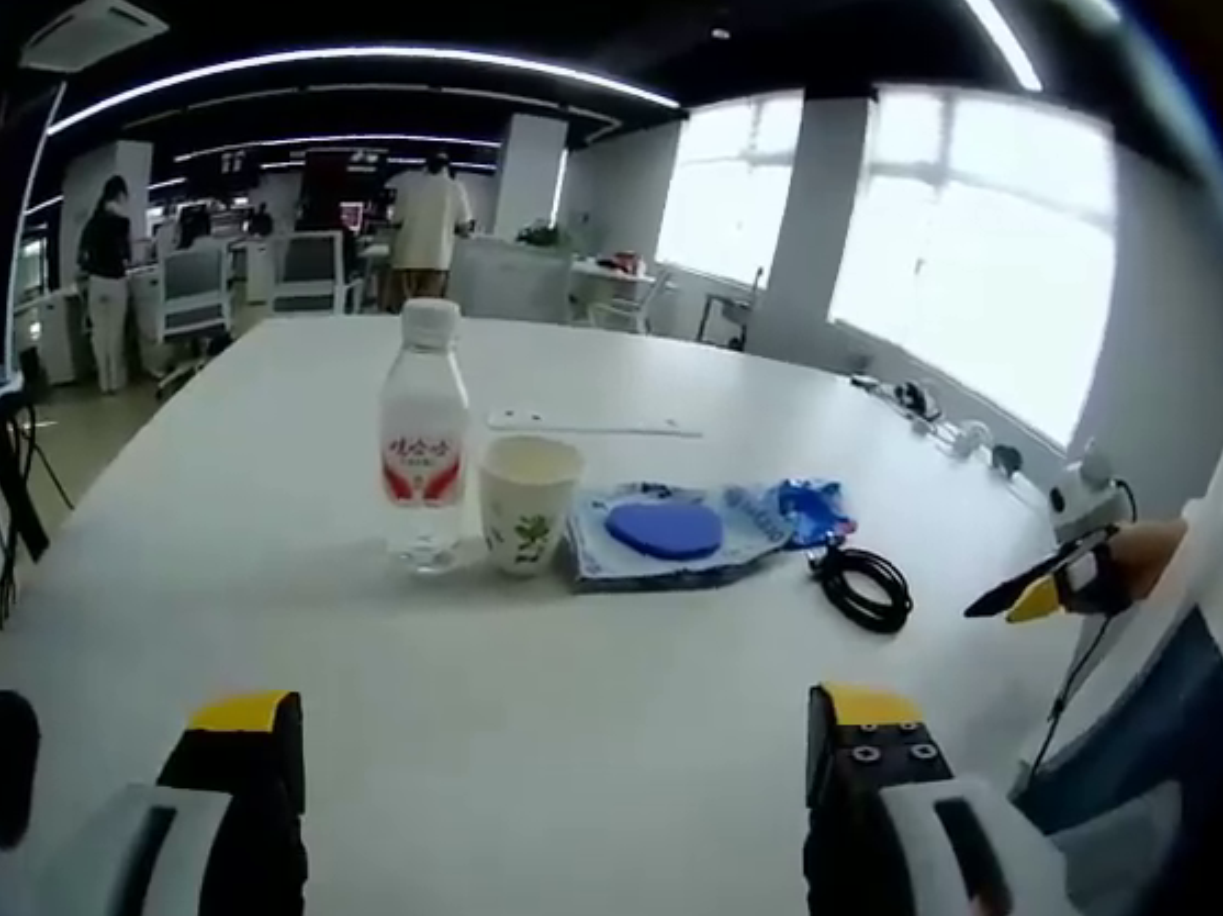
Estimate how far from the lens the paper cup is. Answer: The distance from the camera to the paper cup is 32.5cm.
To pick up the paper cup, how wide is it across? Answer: Measured across, the paper cup comes to 5.5cm.
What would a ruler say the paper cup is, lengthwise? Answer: Lengthwise, the paper cup comes in at around 9.7cm.
